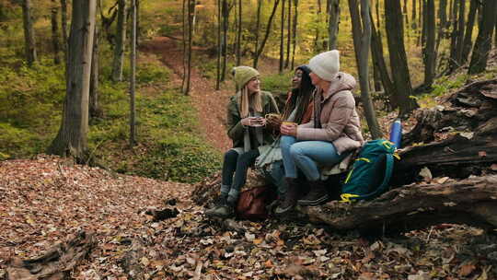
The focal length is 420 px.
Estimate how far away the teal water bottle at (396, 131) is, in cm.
444.1
